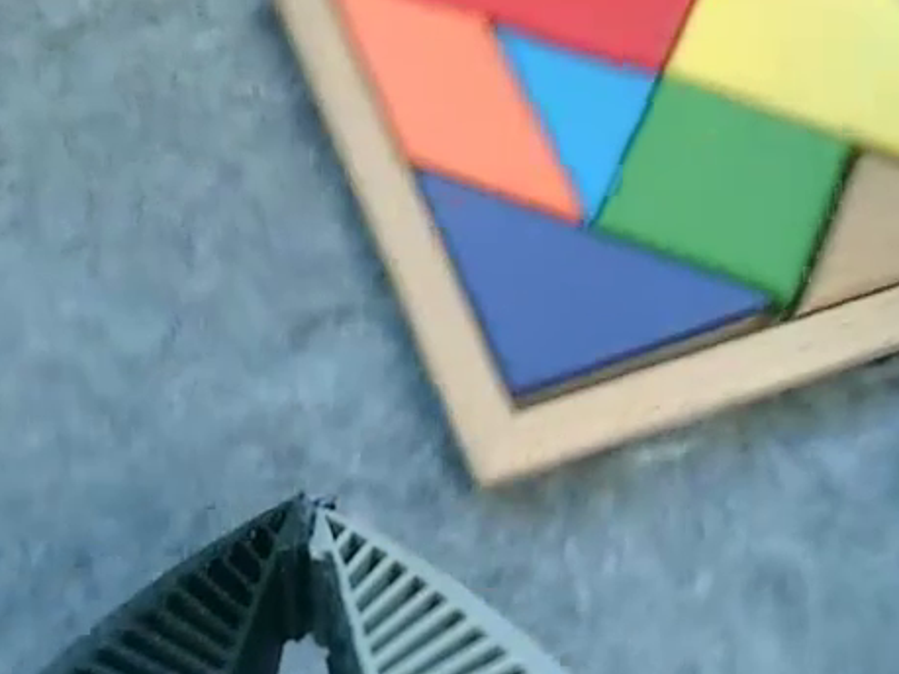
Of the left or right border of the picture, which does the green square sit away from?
Left
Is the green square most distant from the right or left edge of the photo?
Left
